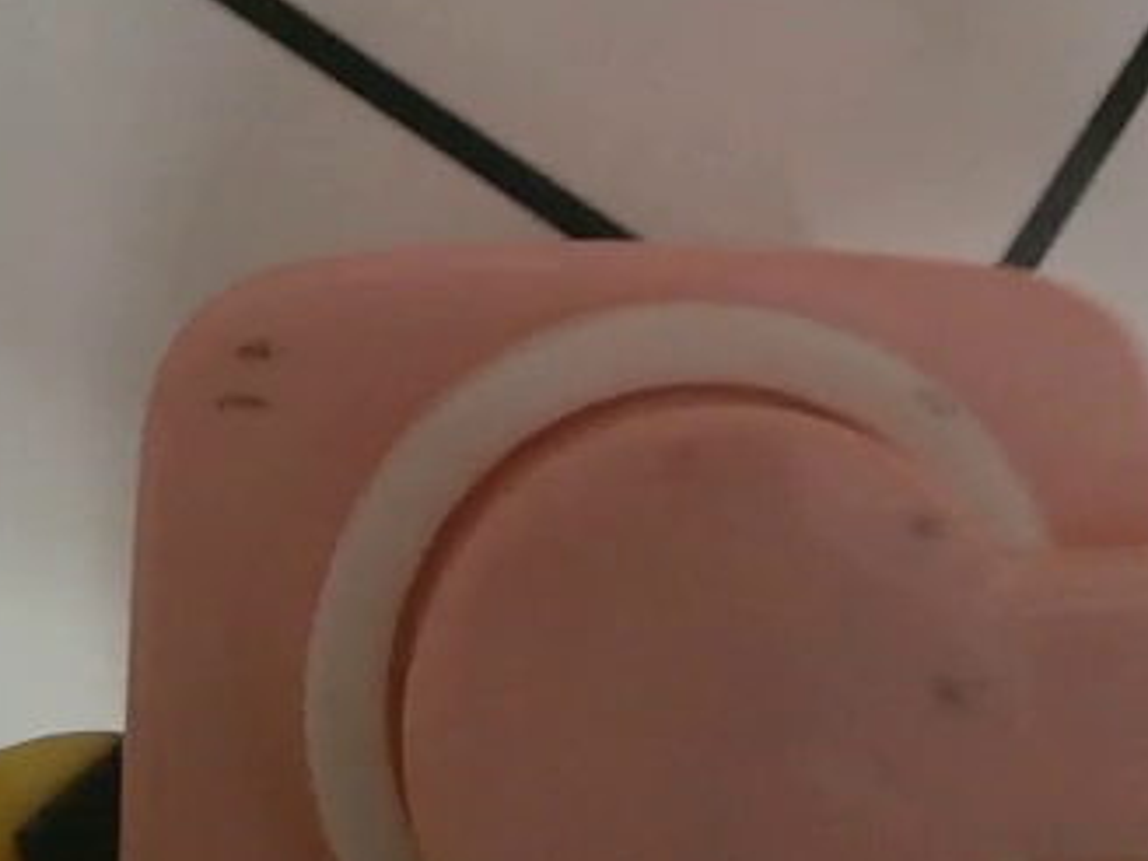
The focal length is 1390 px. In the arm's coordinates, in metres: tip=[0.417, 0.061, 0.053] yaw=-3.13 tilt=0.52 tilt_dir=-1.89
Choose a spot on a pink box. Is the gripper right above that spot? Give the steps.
Pink box: at (645, 642)
Going straight down, the gripper lands at: (686, 802)
Error right in the image ≈ -0.009 m
Error up in the image ≈ 0.019 m
Image right, in the arm's axes = (cos(yaw), sin(yaw)) = (cos(-3.13), sin(-3.13)) = (-1.000, -0.012)
Image up, in the arm's axes = (-sin(yaw), cos(yaw)) = (0.012, -1.000)
Move = error right × image right + error up × image up = -0.009 × (-1.000, -0.012) + 0.019 × (0.012, -1.000) = (0.009, -0.019) m
Goal = tip + move = (0.417, 0.061) + (0.009, -0.019) = (0.426, 0.042) m
Distance to move = √(0.009² + (-0.019)²) = 0.021 m
Lined up (within 0.02 m)? 0.021 ≥ 0.02, so no
